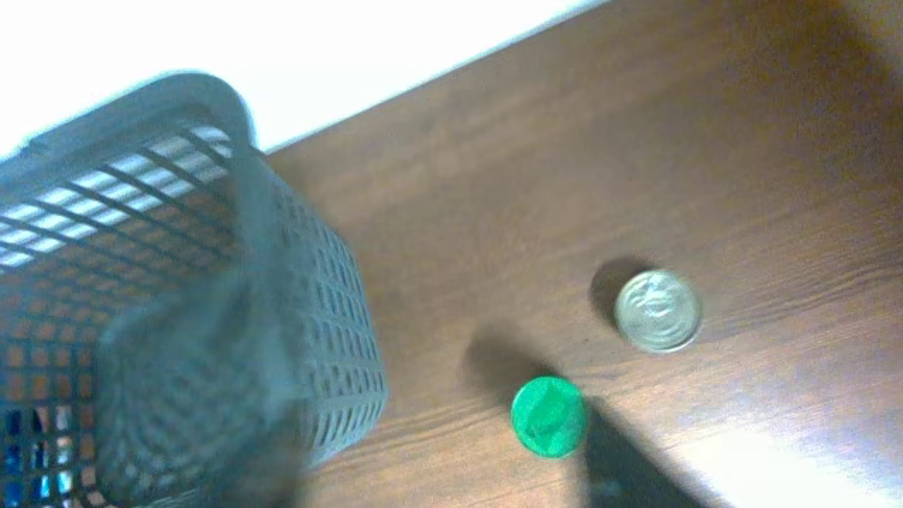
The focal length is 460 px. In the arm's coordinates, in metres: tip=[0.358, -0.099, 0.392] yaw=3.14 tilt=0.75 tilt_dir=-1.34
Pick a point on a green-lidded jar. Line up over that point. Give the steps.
Green-lidded jar: at (546, 407)
Where the gripper would land: (526, 397)
Gap right in the image ≈ 0.017 m
Gap up in the image ≈ -0.007 m
Image right, in the arm's axes = (cos(yaw), sin(yaw)) = (cos(3.14), sin(3.14)) = (-1.000, 0.002)
Image up, in the arm's axes = (-sin(yaw), cos(yaw)) = (-0.002, -1.000)
Move = gap right × image right + gap up × image up = 0.017 × (-1.000, 0.002) + (-0.007) × (-0.002, -1.000) = (-0.017, 0.007) m
Goal = tip + move = (0.358, -0.099) + (-0.017, 0.007) = (0.341, -0.092) m
Distance to move = √((-0.017)² + 0.007²) = 0.018 m
Lined up before moving (within 0.02 m)? 0.018 < 0.02, so yes
